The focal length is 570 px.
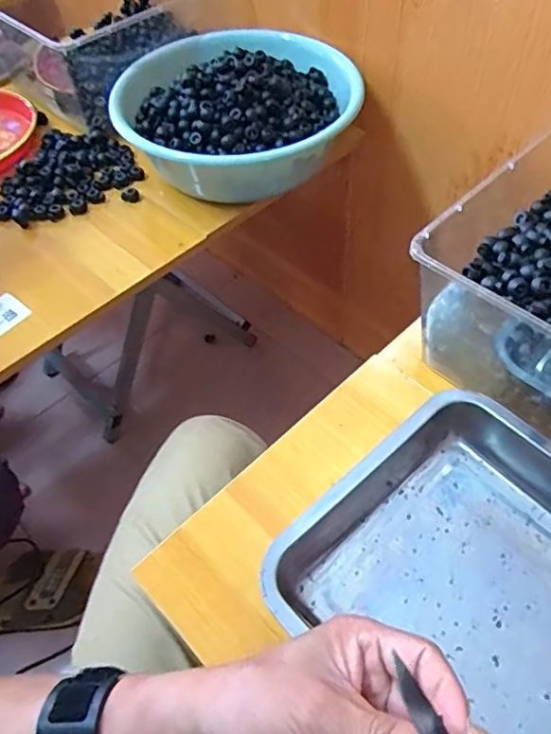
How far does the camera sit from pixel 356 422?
1.683 feet

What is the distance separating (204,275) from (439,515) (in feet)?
2.729

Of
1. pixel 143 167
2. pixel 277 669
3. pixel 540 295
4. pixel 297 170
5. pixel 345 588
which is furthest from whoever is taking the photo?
pixel 143 167

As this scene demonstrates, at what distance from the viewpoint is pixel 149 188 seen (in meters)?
0.734

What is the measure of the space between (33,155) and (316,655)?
27.53 inches

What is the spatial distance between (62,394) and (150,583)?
2.495 feet

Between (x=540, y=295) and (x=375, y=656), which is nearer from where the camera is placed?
(x=375, y=656)

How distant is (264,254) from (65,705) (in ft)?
3.100

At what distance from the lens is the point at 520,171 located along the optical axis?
624 mm

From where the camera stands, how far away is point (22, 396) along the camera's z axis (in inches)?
43.23

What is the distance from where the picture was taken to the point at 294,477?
0.497 meters

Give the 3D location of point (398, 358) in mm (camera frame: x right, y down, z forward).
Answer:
(119, -8, 553)

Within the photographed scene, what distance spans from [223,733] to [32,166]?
0.681 metres

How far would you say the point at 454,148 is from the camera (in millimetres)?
699

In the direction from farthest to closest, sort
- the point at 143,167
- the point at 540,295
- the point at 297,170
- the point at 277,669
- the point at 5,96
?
the point at 5,96 → the point at 143,167 → the point at 297,170 → the point at 540,295 → the point at 277,669

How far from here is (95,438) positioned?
102.4cm

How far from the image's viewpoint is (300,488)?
49.4cm

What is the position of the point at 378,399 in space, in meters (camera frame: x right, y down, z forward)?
(0.095, 0.030, 0.527)

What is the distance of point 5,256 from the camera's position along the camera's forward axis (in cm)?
70.5

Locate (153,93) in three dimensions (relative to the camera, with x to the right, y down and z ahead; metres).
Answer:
(-0.154, -0.347, 0.718)

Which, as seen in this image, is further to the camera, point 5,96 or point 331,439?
point 5,96

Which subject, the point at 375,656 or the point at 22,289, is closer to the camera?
the point at 375,656

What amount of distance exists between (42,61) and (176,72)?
0.299 meters
